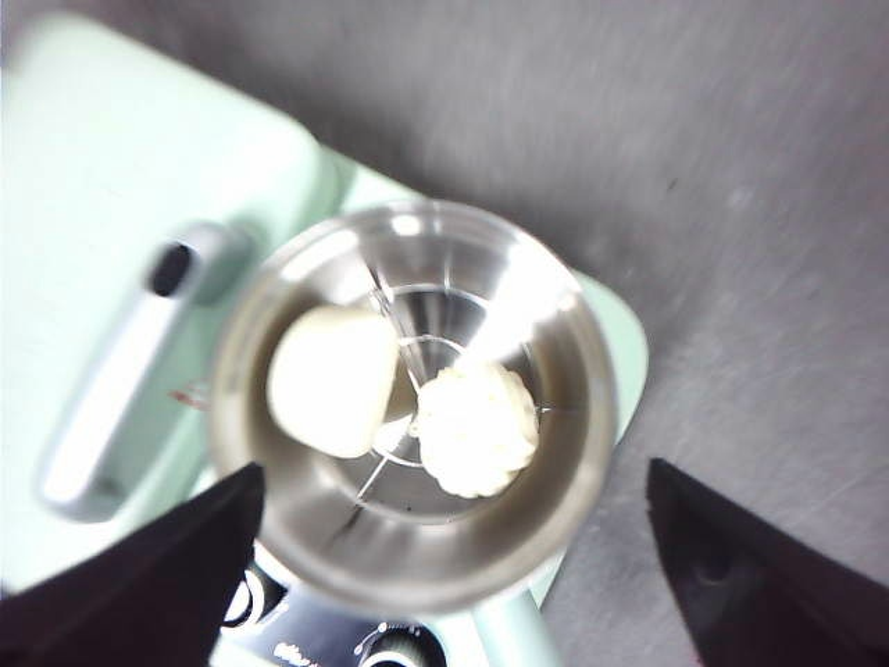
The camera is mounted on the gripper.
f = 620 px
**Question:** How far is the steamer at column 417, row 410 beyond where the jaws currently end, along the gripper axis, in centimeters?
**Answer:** 14 cm.

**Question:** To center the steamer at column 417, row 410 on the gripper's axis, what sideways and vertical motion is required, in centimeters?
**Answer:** 2 cm to the left, then 6 cm down.

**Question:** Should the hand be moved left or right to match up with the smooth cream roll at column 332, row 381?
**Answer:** Left.

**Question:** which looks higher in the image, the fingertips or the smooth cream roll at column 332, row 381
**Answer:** The smooth cream roll at column 332, row 381.

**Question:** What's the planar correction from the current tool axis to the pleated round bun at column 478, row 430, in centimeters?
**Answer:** 1 cm to the right, then 5 cm down.

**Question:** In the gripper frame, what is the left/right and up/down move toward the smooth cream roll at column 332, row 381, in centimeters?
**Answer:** 5 cm to the left, then 4 cm down.

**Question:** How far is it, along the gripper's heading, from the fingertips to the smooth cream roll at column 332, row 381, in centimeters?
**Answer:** 13 cm.

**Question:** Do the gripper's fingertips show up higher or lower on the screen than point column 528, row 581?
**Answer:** Higher.

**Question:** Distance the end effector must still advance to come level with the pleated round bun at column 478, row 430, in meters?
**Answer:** 0.11 m.

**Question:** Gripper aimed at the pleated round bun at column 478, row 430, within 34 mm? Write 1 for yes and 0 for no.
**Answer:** 0

